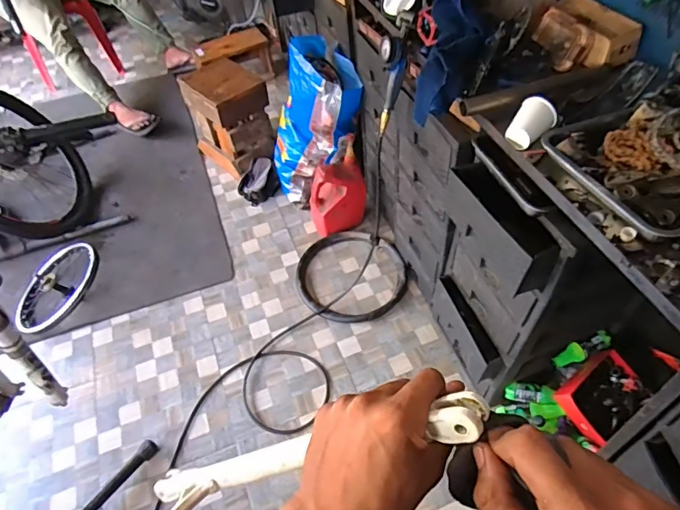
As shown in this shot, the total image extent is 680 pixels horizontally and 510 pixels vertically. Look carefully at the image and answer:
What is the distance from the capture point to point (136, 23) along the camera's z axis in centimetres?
248.3

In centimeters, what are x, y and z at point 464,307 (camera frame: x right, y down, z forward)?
(36.2, 15.2, 136.7)

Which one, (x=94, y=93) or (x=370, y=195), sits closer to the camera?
(x=370, y=195)

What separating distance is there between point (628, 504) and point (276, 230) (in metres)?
1.791

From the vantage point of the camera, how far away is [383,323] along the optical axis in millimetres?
1644

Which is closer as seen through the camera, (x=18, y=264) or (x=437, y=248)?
(x=437, y=248)

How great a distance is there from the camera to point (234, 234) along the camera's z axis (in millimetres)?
1933

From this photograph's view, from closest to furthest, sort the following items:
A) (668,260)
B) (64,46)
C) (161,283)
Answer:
(668,260) < (161,283) < (64,46)

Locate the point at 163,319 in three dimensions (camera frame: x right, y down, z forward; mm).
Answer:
(-619, 226, 1721)

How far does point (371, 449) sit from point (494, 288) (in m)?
0.979

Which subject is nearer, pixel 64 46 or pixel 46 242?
pixel 46 242

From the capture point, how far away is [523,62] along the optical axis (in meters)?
1.064

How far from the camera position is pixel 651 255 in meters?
0.731

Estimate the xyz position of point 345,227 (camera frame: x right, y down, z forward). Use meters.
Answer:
(0.023, -0.110, 1.889)

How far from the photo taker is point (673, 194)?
681 millimetres

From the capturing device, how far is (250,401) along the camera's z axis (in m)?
1.487

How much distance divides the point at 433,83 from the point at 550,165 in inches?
11.16

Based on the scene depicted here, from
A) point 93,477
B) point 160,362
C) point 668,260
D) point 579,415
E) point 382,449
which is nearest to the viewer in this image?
point 382,449

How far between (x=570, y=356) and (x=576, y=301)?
31.1 cm

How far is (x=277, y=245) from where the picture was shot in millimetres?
1896

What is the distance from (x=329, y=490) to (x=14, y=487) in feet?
4.924

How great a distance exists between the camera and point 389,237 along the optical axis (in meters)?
1.834

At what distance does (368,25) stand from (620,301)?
1.045m
